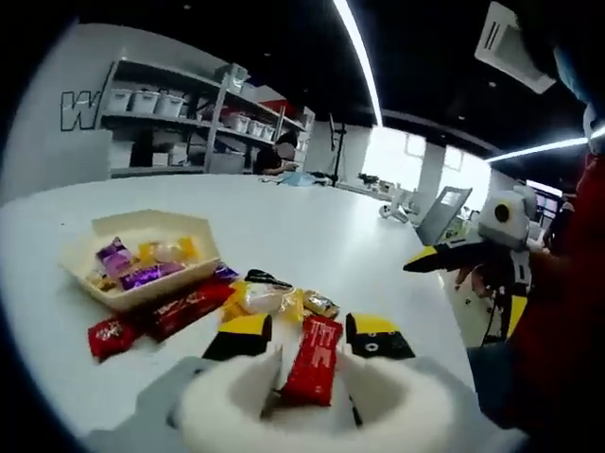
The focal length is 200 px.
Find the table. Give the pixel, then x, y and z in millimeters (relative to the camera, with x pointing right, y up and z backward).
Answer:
[312,237], at (12, -19, -386)

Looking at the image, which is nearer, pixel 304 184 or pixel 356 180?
pixel 304 184

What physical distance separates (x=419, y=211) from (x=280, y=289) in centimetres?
478.3

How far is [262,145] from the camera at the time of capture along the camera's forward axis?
3.436 m

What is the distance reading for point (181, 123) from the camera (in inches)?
65.92

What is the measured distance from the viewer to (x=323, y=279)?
241 mm

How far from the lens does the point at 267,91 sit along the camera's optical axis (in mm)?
3378

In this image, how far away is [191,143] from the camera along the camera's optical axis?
235.5 cm

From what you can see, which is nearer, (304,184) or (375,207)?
(375,207)

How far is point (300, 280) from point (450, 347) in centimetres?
19.0

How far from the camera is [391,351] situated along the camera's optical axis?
0.063m

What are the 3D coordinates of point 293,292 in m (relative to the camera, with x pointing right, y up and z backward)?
(-0.012, -0.060, -0.177)

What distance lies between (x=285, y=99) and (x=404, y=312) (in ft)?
15.512

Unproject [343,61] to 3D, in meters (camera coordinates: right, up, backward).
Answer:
(0.611, 2.700, -2.372)

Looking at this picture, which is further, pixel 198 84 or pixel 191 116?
pixel 191 116

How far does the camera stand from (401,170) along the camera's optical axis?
15.643 ft

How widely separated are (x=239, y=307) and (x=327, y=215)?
1.547 ft

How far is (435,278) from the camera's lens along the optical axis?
11.55 inches

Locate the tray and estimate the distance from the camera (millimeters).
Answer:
(142,253), 157 millimeters
